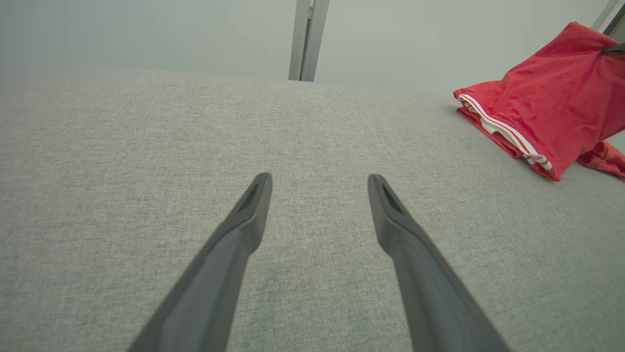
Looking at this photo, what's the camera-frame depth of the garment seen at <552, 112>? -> 31.0 cm, roughly.
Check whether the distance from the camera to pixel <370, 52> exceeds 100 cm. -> No
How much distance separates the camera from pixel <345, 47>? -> 66.5 cm or so.
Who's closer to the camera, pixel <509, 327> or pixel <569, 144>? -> Pixel <509, 327> sits closer.
